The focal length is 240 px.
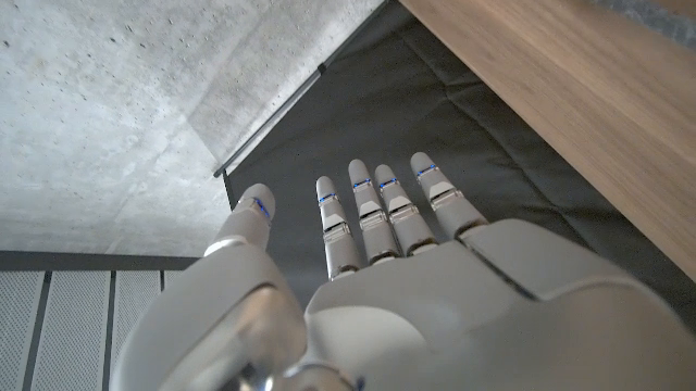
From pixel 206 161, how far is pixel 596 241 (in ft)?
3.583

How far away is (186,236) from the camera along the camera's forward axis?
1245mm

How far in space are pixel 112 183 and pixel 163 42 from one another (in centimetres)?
52.6

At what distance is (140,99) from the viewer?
68.9 cm

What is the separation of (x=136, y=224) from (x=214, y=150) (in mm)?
501

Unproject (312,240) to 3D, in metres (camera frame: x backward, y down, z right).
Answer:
(-0.664, 0.098, -0.083)

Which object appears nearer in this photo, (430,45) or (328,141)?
(430,45)

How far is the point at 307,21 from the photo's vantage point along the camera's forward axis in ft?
2.307

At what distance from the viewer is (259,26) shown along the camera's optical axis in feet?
2.197

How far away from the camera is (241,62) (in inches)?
28.45

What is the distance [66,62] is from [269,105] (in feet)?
1.591

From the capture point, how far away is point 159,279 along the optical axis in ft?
4.048

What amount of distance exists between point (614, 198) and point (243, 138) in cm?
98.5

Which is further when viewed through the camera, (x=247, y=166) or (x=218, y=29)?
(x=247, y=166)

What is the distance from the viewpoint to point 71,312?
0.941 meters

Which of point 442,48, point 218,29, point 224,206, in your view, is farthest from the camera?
point 224,206

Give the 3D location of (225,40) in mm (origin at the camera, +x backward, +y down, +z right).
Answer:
(-666, -407, -322)

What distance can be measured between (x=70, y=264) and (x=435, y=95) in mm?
1476

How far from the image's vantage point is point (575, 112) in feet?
0.954

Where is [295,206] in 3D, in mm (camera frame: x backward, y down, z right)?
(-720, 14, -142)

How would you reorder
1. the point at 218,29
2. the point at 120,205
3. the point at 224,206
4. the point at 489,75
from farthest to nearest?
the point at 224,206 → the point at 120,205 → the point at 218,29 → the point at 489,75

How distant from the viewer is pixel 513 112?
432 millimetres
